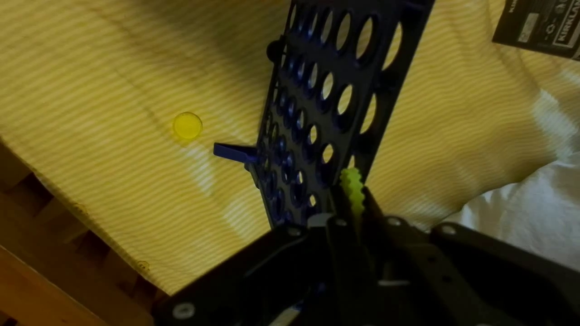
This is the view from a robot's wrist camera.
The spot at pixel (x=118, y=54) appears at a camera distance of 33.9 centimetres.
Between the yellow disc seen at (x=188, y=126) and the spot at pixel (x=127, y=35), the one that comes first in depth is the spot at pixel (x=127, y=35).
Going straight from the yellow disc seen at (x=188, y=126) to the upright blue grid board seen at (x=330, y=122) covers 24.3 centimetres.
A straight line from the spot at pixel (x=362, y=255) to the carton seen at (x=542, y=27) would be 38.3 centimetres long.
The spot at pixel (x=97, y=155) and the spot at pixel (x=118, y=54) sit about 12.1 centimetres from each other.
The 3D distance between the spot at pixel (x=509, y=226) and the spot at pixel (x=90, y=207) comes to 54.5 centimetres.
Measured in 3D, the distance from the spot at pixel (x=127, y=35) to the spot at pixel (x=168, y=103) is 7.7 centimetres.
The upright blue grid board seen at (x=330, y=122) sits 18.8 centimetres from the camera.
